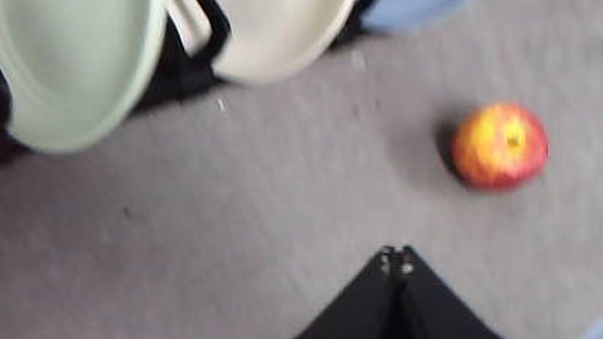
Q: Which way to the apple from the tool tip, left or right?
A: right
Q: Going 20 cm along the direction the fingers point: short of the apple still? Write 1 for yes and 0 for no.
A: 1
